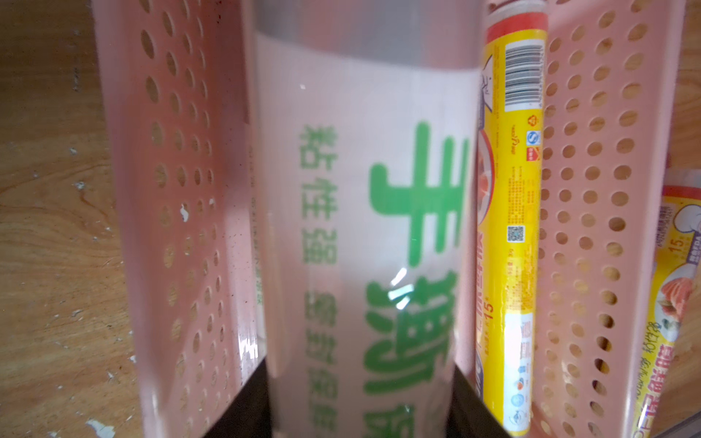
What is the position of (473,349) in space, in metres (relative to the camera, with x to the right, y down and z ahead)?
(0.105, 0.109, 0.211)

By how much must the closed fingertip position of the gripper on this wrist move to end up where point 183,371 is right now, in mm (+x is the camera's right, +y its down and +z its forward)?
(-75, 15, 14)

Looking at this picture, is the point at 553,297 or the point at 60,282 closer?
the point at 60,282

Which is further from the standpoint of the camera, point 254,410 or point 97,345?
point 97,345

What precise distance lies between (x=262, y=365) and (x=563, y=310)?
207 mm

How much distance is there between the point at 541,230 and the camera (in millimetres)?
184

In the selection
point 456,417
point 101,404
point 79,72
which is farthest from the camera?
point 101,404

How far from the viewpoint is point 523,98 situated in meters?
0.147

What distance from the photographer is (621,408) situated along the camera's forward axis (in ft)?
0.501

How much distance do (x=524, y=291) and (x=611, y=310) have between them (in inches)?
1.82

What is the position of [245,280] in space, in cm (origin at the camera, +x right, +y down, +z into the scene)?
(-7.1, 4.2, 16.6)

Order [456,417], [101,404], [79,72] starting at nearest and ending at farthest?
[456,417], [79,72], [101,404]

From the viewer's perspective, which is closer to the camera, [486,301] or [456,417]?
[456,417]

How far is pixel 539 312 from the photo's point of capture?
189 millimetres

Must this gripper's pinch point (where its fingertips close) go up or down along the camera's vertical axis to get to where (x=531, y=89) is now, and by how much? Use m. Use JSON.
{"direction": "up", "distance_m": 0.120}

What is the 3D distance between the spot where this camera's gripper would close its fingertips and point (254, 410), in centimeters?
4.1

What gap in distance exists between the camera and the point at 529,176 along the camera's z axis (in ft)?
0.507

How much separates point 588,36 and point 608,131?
5.5cm

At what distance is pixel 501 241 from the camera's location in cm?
16.5

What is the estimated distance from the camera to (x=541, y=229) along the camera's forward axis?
185mm

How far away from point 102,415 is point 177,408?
11.7cm

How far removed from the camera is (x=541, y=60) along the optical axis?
0.475 feet

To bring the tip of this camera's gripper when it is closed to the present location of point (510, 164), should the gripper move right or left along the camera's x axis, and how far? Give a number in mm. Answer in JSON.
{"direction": "right", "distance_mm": 100}

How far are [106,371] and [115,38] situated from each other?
189 mm

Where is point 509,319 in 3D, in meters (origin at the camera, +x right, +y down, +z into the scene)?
(0.110, 0.069, 0.171)

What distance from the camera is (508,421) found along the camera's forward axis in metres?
0.181

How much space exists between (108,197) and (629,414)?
345mm
